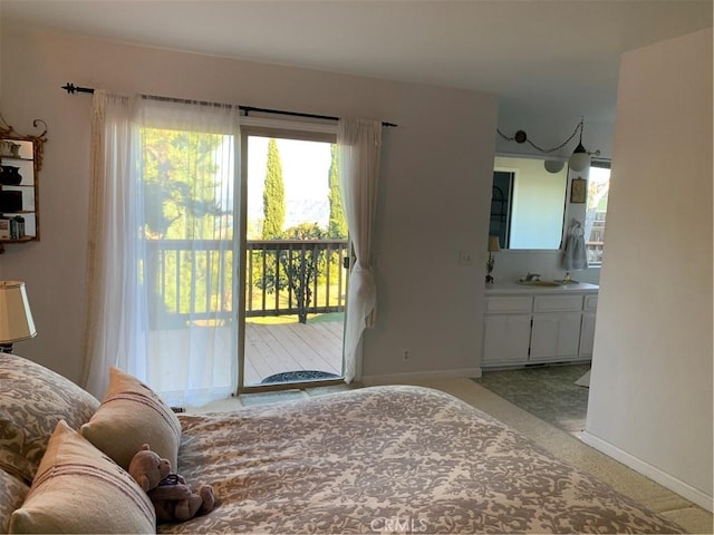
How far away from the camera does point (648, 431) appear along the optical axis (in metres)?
2.96

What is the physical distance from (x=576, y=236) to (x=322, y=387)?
10.8 ft

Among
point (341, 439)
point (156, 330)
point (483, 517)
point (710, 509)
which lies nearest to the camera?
point (483, 517)

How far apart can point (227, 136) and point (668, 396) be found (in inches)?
129

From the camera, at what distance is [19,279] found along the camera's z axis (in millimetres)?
3271

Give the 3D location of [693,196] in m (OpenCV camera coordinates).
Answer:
(1.83, -0.39, 2.71)

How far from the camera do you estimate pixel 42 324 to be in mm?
3354

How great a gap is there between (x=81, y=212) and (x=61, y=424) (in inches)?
92.8

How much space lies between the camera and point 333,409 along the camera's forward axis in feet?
6.86

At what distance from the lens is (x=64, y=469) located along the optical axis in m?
1.21

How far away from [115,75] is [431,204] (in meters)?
2.57

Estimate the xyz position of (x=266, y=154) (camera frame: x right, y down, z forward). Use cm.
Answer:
(-70, -88, 386)

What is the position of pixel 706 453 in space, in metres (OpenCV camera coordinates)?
(1.86, 0.99, 2.65)

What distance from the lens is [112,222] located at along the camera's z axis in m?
3.33

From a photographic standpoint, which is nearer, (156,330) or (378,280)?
(156,330)

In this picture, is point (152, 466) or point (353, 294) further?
point (353, 294)

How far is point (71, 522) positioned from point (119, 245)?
263 centimetres

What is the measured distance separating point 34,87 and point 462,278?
11.6 feet

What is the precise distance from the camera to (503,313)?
15.6ft

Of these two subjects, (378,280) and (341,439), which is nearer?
(341,439)

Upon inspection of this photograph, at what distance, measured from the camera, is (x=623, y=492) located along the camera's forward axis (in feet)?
9.02

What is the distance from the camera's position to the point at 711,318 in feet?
8.63

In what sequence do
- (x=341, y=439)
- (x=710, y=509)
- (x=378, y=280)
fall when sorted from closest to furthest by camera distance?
(x=341, y=439)
(x=710, y=509)
(x=378, y=280)
